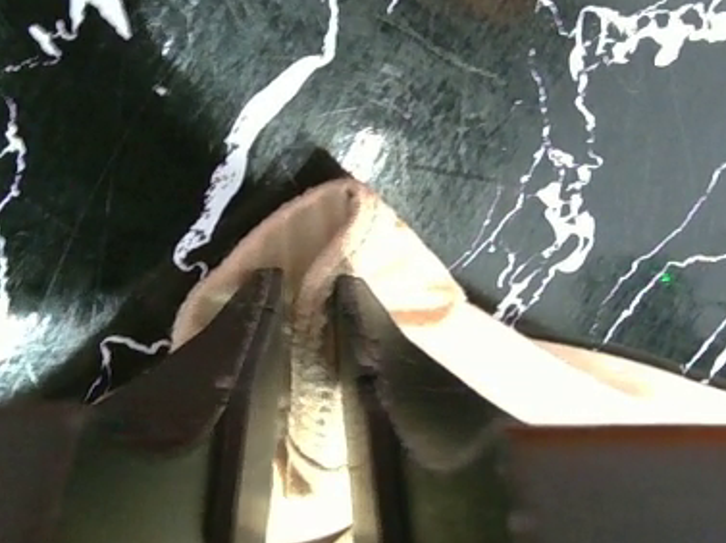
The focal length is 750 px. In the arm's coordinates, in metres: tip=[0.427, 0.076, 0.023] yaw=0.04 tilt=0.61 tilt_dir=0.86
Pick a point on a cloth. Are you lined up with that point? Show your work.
Cloth: at (336, 232)
Spot straight below the gripper: (309, 293)
Offset right in the image ~ 0.007 m
Offset up in the image ~ 0.011 m
Image right, in the arm's axes = (cos(yaw), sin(yaw)) = (cos(0.04), sin(0.04)) = (0.999, 0.040)
Image up, in the arm's axes = (-sin(yaw), cos(yaw)) = (-0.040, 0.999)
Move = offset right * image right + offset up * image up = 0.007 * (0.999, 0.040) + 0.011 * (-0.040, 0.999) = (0.007, 0.011) m
Target = tip + move = (0.427, 0.076) + (0.007, 0.011) = (0.434, 0.087) m
Length of the move = sqrt(0.007**2 + 0.011**2) = 0.013 m
Lined up (within 0.02 m)? 0.013 < 0.02, so yes
